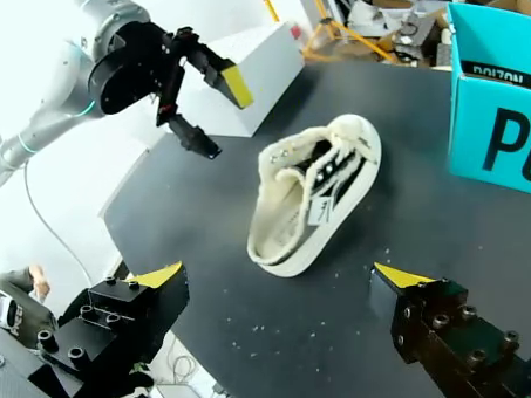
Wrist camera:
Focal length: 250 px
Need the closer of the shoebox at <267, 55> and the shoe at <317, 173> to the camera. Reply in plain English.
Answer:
For the shoebox at <267, 55> versus the shoe at <317, 173>, closer to the camera is the shoe.
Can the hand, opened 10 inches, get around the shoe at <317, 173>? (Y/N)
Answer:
Y
